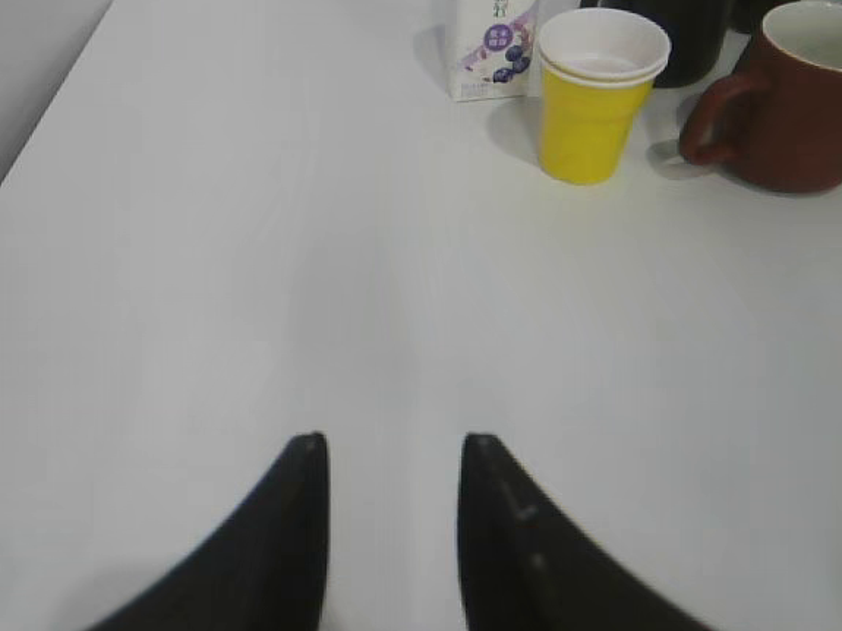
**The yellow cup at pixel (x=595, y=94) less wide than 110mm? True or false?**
True.

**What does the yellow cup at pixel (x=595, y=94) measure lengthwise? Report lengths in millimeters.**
99mm.

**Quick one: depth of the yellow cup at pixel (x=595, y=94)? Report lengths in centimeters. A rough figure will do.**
39cm.

